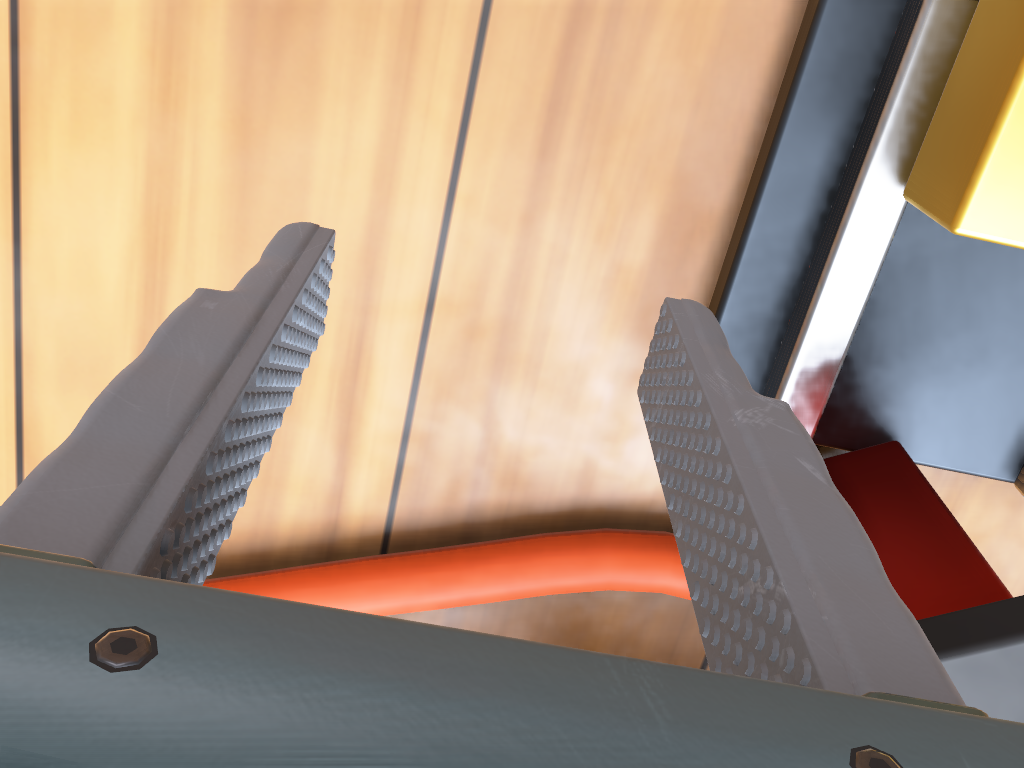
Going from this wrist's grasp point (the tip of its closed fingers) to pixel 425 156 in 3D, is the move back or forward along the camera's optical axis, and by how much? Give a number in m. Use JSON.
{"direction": "forward", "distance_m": 0.055}

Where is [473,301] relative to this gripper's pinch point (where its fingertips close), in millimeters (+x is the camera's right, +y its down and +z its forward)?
(-7, -9, 74)

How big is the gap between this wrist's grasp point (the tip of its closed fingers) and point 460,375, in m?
0.09

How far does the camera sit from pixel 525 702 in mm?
73

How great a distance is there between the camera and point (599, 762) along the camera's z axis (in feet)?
0.23

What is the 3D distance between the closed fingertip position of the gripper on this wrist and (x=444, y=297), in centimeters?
7.6

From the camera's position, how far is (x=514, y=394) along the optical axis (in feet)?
0.97

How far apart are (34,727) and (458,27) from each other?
22.0 centimetres

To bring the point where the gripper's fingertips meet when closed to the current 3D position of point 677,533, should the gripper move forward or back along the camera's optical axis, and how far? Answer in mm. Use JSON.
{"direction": "back", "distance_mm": 46}

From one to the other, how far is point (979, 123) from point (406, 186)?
0.473ft

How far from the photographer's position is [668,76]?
0.831 feet

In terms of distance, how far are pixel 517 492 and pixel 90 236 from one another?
0.15 metres

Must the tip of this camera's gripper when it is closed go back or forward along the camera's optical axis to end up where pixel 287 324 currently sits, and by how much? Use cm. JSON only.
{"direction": "back", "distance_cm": 4.9}

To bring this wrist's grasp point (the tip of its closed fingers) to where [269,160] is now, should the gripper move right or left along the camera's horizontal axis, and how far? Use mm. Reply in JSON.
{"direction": "left", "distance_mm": 63}

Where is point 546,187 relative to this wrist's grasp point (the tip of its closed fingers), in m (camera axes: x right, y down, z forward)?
(0.014, -0.040, 0.059)

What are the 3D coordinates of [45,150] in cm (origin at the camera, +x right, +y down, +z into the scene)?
(-12.9, -6.5, 26.3)

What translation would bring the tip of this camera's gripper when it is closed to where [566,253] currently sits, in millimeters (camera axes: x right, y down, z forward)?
(20, -22, 67)

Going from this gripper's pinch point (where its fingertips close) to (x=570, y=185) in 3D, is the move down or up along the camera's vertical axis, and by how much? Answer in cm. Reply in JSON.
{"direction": "up", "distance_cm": 4.0}

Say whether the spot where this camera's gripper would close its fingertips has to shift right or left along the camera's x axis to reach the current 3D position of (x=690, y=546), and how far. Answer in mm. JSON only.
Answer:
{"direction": "right", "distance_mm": 33}

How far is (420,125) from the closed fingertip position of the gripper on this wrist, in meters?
0.08
